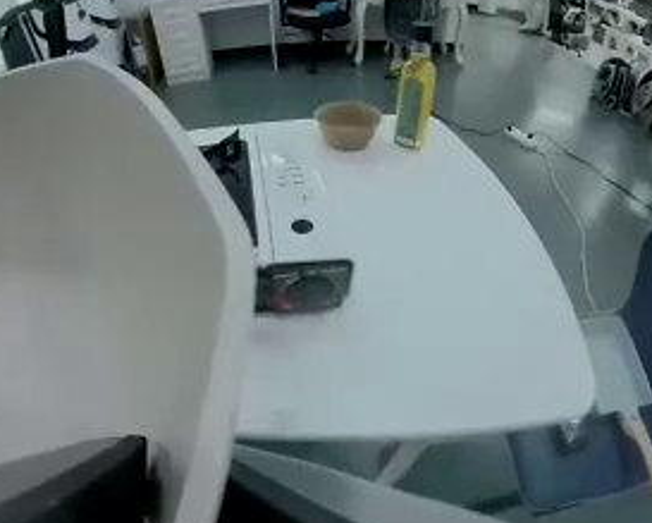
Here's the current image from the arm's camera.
### Straight-line distance, the point at <330, 318> to the point at <232, 103>?
A) 4.59 meters
B) 2.58 meters
B)

### Find the depth of the point at <211, 46>.
A) 6.14 meters
B) 3.28 meters
B)

### The point at <89, 44> is how far from the point at <249, 108>?
A) 0.34 meters
B) 1.38 meters
C) 0.69 meters
B)

